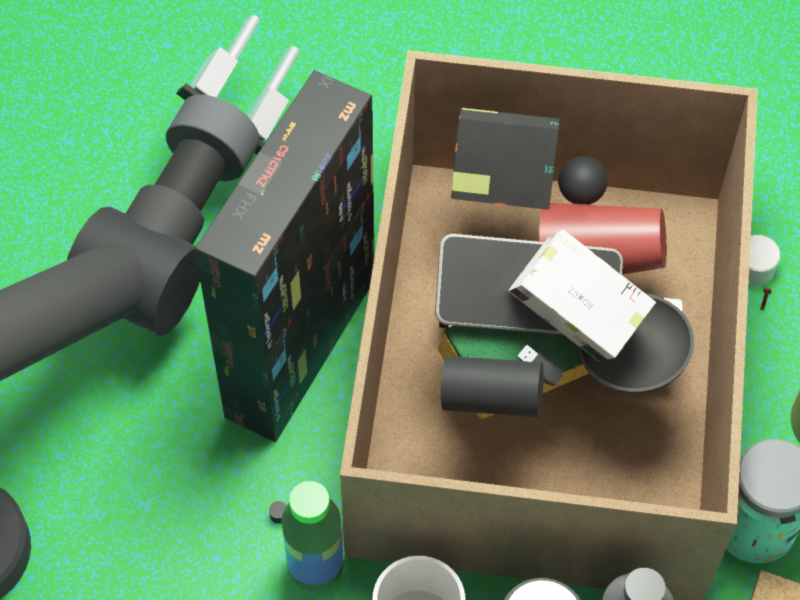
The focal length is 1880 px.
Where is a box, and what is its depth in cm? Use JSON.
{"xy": [291, 254], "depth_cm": 142.7}
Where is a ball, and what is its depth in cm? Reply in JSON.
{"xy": [582, 180], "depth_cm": 160.6}
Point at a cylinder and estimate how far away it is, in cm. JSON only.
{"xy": [492, 386], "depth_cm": 146.9}
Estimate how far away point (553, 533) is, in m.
1.469
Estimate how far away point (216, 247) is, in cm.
137.9
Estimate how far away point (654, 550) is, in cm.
147.2
